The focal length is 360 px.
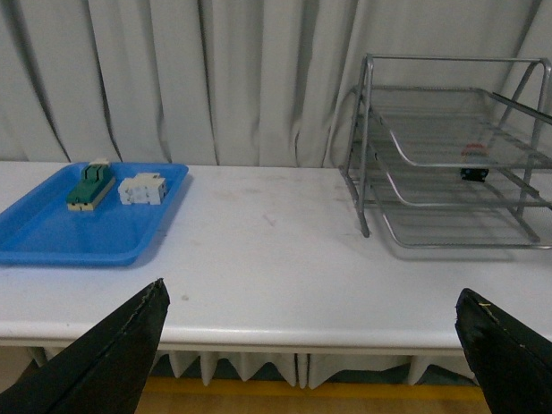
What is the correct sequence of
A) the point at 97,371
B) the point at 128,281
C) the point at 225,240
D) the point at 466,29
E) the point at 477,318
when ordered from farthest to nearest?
the point at 466,29 → the point at 225,240 → the point at 128,281 → the point at 477,318 → the point at 97,371

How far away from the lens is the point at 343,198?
2.284 feet

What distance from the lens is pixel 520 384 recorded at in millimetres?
77

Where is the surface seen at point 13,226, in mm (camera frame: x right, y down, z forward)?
(-430, 32, 578)

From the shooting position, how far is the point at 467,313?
95 mm

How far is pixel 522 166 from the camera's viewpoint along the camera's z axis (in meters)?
0.466

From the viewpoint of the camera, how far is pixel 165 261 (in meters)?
0.521

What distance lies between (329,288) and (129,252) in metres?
0.279

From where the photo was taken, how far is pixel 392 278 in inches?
19.56

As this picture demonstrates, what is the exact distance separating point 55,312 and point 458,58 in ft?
2.315

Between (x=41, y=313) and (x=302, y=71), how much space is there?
58.5 centimetres

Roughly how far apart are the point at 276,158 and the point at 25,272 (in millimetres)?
503

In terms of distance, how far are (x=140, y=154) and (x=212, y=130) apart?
0.175 metres

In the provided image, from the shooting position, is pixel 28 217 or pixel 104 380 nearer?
pixel 104 380

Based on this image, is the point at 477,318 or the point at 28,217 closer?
the point at 477,318

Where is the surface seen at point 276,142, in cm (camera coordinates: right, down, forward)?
(0.2, -13.8, 76.7)

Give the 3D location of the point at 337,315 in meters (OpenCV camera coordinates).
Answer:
(0.076, 0.133, 0.437)

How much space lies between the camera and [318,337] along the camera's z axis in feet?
1.343

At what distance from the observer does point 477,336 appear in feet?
0.295

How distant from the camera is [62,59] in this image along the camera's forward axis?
2.236 feet

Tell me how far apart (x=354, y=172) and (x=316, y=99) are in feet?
0.560

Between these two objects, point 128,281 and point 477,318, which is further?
point 128,281

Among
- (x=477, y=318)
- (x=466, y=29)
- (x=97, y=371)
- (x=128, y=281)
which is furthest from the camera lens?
(x=466, y=29)
